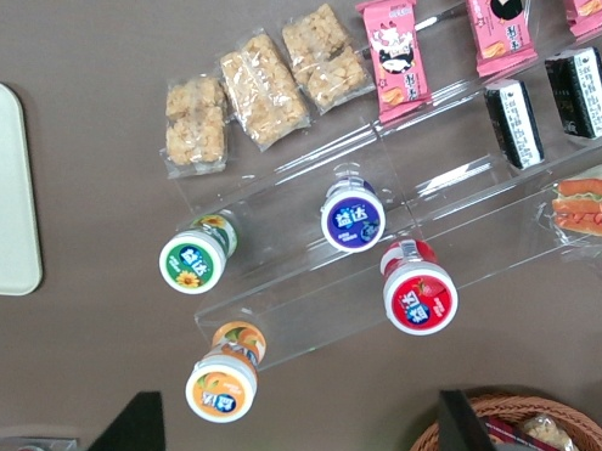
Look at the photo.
If I drag the small cylindrical green gum canister seen at (x=197, y=257) straight toward the blue-lidded canister seen at (x=353, y=214), which way does it move in the image, left or right?
A) left
B) right
B
In image terms, which way, right or left, should the gripper shift to go from the small cylindrical green gum canister seen at (x=197, y=257) over to the blue-lidded canister seen at (x=353, y=214)?
A) right
B) left
A
To approach the red-lidded canister seen at (x=418, y=294) from the side facing the orange-lidded canister seen at (x=224, y=382), do I come in from the left or right, in the camera view?
A) left
B) right
A
If the orange-lidded canister seen at (x=224, y=382) shifted slightly left in the frame, would the horizontal distance between the orange-lidded canister seen at (x=224, y=382) and the red-lidded canister seen at (x=418, y=294) shrink?
A) no
B) yes
A
Working up from the photo's lower edge, would the orange-lidded canister seen at (x=224, y=382) be met sooner than the red-lidded canister seen at (x=418, y=294)?
A) yes
B) no
A
